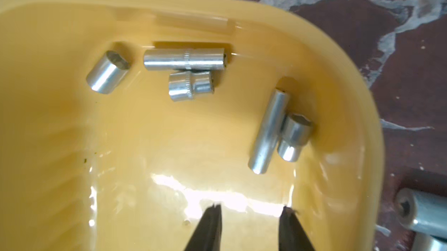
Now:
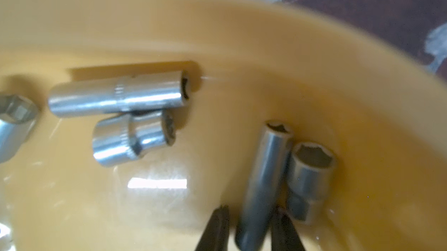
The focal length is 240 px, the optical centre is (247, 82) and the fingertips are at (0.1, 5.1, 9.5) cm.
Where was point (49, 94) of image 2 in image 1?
[143, 54]
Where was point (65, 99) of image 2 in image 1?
[154, 57]
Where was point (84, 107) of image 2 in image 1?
[164, 63]
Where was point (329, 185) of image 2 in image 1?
[307, 136]
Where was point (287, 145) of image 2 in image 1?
[286, 103]
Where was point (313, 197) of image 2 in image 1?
[297, 143]
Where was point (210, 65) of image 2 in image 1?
[242, 44]
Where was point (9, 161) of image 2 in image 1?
[109, 94]
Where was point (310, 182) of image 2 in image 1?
[296, 134]
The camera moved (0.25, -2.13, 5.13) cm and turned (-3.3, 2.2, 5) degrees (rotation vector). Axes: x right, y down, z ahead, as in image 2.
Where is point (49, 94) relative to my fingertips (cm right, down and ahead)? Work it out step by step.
In image 1: (143, 54)
Lens distortion: small
Without the rotation = (143, 54) rotated by (3.3, -2.2, -5) degrees = (128, 49)
Parallax in x = 128 − 49 = 79 px
Pixels from centre = 128 − 247 = -119 px
Depth = (focal length × move right − pixels from centre × move ahead) ÷ parallax = (240 × 0.25 − (-119) × 5.13) ÷ 79 = (60 − (-610.47)) ÷ 79 = 670.47 ÷ 79 = 8.5 cm
Right of the camera = (x − centre x) × depth ÷ focal length = (49 − 247) × 8.5 ÷ 240 = -7.0 cm
Down from the camera = (y − centre y) × depth ÷ focal length = (94 − 82) × 8.5 ÷ 240 = 0.4 cm
Offset = (right, down, depth) − fingertips = (-7.0, 0.4, 8.5) − (0.1, 5.1, 9.5) = (-7.1, -4.7, -1.0) cm
If I closed now, would that point be between the fingertips? no
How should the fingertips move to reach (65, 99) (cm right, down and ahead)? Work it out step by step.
In image 1: (154, 57)
Lens distortion: small
Without the rotation = (154, 57) rotated by (3.3, -2.2, -5) degrees = (140, 51)
Parallax in x = 140 − 65 = 75 px
Pixels from centre = 140 − 247 = -107 px
Depth = (focal length × move right − pixels from centre × move ahead) ÷ parallax = (240 × 0.25 − (-107) × 5.13) ÷ 75 = (60 − (-548.91)) ÷ 75 = 608.91 ÷ 75 = 8.1 cm
Right of the camera = (x − centre x) × depth ÷ focal length = (65 − 247) × 8.1 ÷ 240 = -6.1 cm
Down from the camera = (y − centre y) × depth ÷ focal length = (99 − 82) × 8.1 ÷ 240 = 0.6 cm
Offset = (right, down, depth) − fingertips = (-6.1, 0.6, 8.1) − (0.1, 5.1, 9.5) = (-6.2, -4.5, -1.4) cm
If I closed now, would that point be between the fingertips? no
